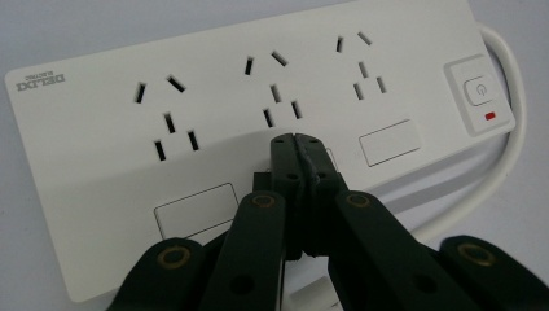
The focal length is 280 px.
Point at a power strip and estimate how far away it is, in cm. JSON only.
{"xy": [152, 119], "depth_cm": 10.6}
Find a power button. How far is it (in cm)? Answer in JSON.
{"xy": [481, 92], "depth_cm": 14.0}
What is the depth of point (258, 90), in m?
0.12
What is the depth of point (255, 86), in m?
0.12
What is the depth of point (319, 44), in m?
0.13
